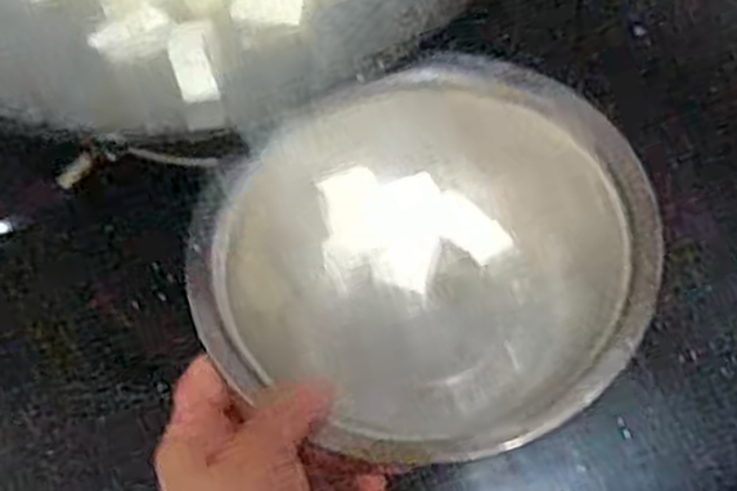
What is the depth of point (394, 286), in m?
0.409
